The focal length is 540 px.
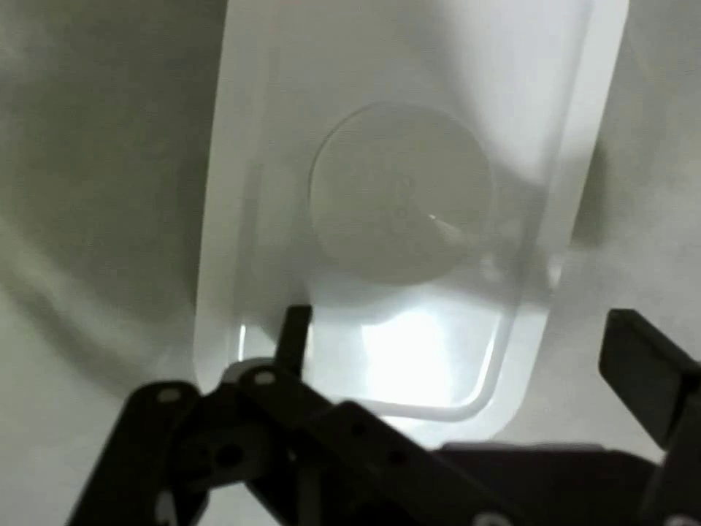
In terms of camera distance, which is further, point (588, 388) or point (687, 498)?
point (588, 388)

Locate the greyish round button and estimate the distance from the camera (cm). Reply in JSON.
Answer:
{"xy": [403, 194], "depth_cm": 17.7}

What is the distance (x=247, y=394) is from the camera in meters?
0.110

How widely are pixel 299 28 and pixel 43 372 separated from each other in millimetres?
153

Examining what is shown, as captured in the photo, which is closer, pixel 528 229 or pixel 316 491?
pixel 316 491

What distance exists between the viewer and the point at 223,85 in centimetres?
16.5

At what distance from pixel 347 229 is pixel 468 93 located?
0.059 metres

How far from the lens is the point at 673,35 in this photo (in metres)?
0.179

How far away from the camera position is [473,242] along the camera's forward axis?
183 millimetres

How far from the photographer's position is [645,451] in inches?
8.67

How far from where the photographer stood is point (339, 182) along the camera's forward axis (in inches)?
6.88

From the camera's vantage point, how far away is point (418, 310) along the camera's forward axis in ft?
0.614

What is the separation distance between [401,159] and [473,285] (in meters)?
0.051

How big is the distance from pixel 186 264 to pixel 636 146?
16.5cm

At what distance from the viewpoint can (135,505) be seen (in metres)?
0.081

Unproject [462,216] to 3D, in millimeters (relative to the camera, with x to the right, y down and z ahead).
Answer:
(38, -16, 180)

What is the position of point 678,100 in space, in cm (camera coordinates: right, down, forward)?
(11.4, -5.7, 18.4)

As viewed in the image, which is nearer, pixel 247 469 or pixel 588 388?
pixel 247 469
